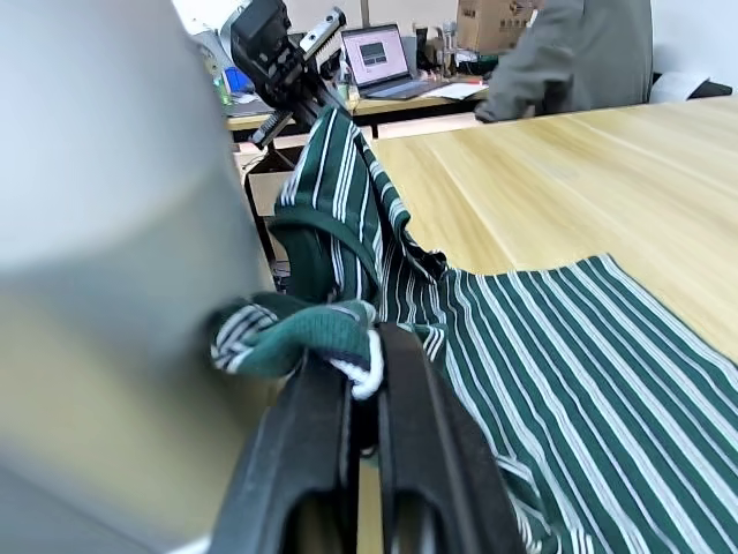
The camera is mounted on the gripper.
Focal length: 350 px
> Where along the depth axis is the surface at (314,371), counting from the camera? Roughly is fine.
The range from the camera to the surface at (314,371) is 0.07 metres.
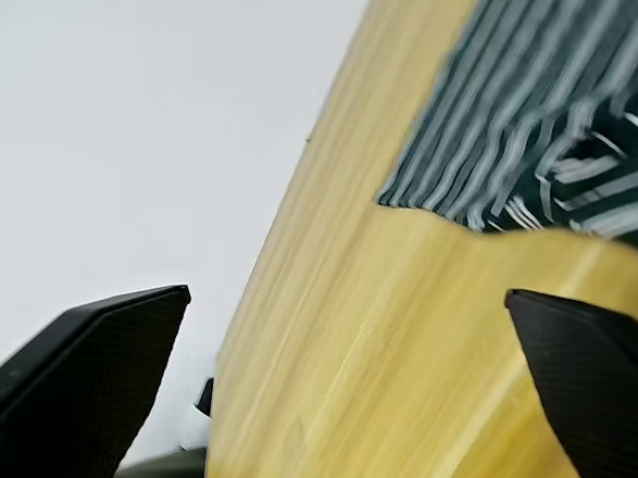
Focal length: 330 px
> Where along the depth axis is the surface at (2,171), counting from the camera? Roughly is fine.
The range from the camera to the surface at (2,171) is 0.68 metres.
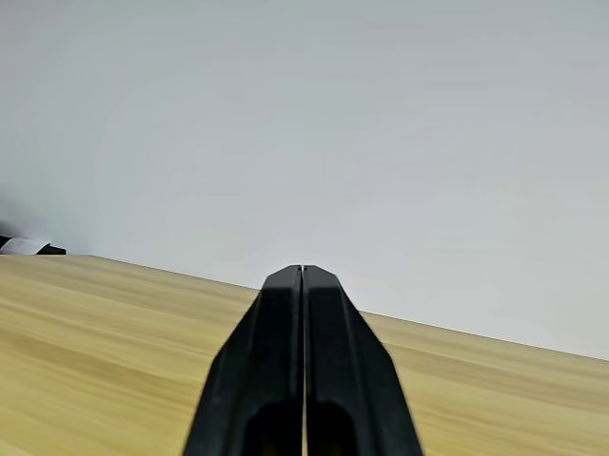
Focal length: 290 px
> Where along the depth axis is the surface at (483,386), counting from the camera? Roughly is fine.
The range from the camera to the surface at (483,386) is 0.40 metres.
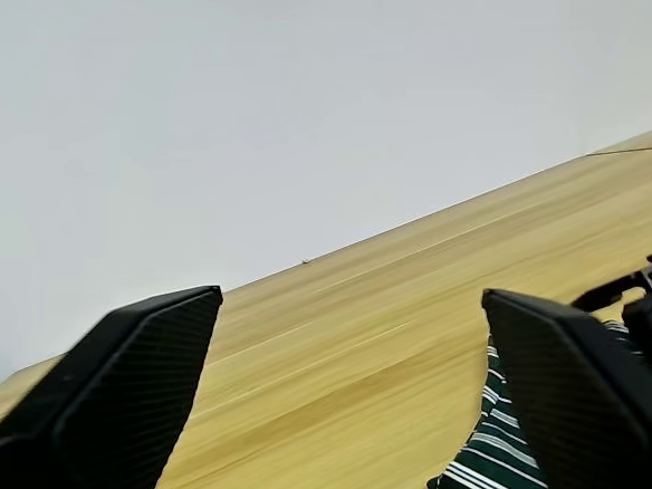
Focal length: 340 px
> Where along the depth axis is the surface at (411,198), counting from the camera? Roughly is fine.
The range from the camera to the surface at (411,198) is 0.80 metres.
